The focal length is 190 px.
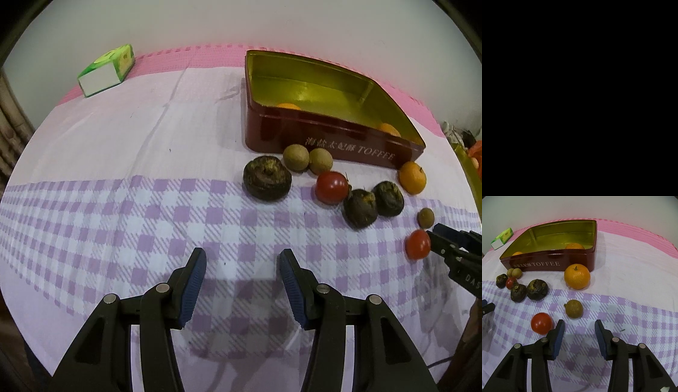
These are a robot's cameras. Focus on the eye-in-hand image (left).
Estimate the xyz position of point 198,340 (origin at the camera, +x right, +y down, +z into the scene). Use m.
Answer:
(-0.029, 0.094, 0.102)

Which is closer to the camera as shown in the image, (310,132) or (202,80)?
(310,132)

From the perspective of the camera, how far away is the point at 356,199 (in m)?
0.132

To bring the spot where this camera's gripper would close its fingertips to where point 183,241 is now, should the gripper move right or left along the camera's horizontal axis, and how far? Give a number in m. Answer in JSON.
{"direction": "left", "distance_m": 0.043}

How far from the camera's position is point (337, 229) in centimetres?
13.9

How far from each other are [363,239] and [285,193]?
0.084 m

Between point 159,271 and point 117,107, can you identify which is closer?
point 159,271

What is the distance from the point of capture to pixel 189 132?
0.179 metres

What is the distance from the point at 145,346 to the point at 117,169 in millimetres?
171

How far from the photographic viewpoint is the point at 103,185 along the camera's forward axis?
149 mm

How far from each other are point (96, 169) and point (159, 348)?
19.7 centimetres

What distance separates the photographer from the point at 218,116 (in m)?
0.192

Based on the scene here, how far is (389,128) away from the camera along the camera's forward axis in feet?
0.545

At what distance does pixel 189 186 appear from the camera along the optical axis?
15.1cm

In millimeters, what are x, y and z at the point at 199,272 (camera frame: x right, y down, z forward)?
(-25, 40, 104)

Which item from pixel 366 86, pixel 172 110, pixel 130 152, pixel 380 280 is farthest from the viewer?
pixel 366 86

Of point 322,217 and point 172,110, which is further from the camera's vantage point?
point 172,110

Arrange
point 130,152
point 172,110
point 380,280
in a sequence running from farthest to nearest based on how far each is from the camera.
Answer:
point 172,110 → point 130,152 → point 380,280

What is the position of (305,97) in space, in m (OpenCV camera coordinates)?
(0.095, -0.159, 0.226)

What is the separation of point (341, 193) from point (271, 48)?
0.416 meters

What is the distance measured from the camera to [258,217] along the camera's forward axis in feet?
0.465

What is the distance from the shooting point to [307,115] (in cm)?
12.9

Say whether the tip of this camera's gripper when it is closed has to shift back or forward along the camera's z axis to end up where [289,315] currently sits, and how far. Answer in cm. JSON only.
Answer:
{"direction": "back", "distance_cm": 2.0}

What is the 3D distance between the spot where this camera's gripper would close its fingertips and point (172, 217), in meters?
0.060

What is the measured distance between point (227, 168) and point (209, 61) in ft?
0.921

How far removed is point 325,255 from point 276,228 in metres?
0.046

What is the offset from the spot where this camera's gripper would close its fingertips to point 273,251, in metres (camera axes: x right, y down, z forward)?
(0.024, -0.001, 0.001)
